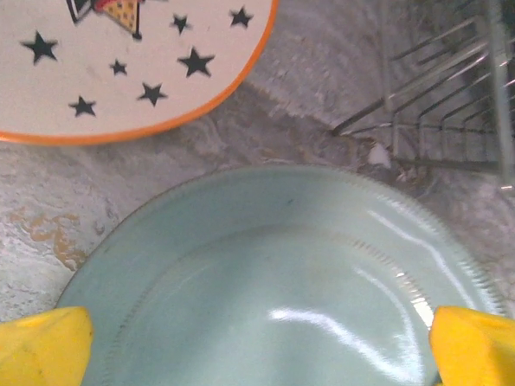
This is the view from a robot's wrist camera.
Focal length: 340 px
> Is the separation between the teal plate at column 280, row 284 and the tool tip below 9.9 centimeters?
Yes
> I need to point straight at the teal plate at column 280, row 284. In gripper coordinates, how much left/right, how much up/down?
Right by 0.9 centimeters, down by 3.4 centimeters
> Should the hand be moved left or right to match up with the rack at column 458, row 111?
Right
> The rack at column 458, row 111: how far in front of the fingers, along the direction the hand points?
~23.8 centimeters
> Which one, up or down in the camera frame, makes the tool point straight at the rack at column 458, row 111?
Up
